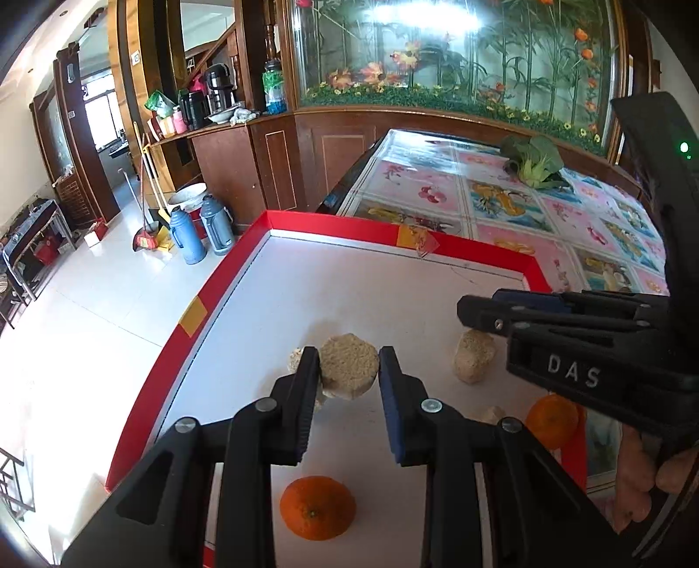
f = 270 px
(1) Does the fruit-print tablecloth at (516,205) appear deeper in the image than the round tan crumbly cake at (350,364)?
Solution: yes
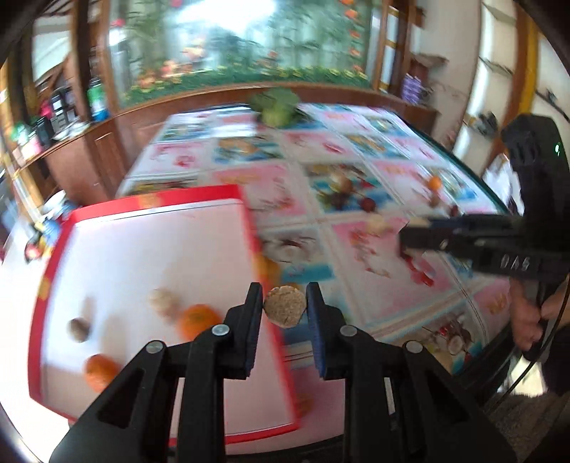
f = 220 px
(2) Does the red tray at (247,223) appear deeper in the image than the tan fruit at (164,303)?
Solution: yes
